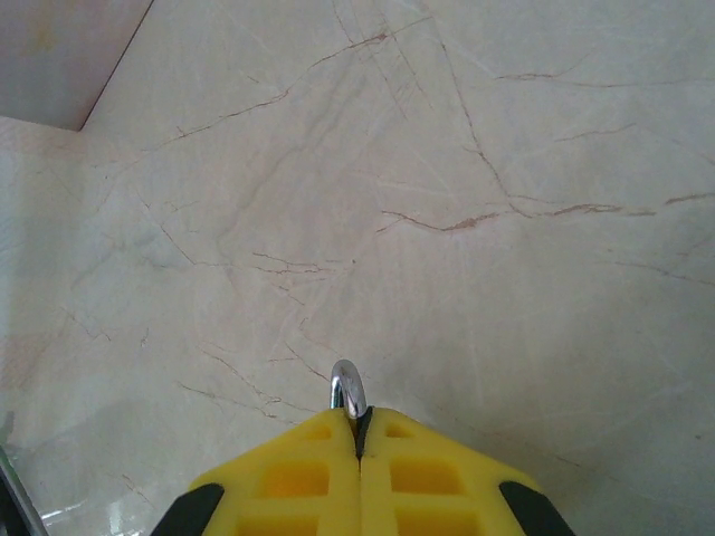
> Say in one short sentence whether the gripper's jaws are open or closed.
The gripper's jaws are closed together.
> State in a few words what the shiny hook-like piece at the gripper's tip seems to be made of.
Shiny silver metal
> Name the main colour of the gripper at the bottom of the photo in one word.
Yellow
> camera to the spot at (x=468, y=481) distance pls
(in mm) No need to be exact. Answer in JSON.
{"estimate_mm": 64}
